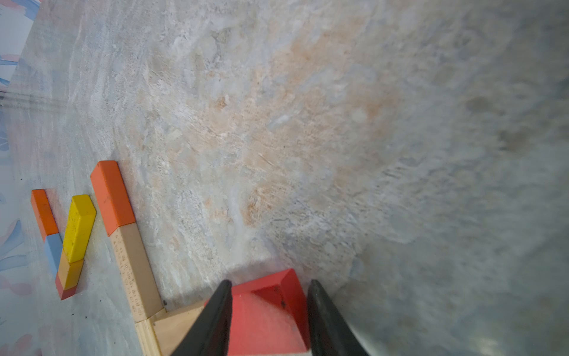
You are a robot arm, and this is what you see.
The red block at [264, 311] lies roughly 10 millimeters from the fingertips.
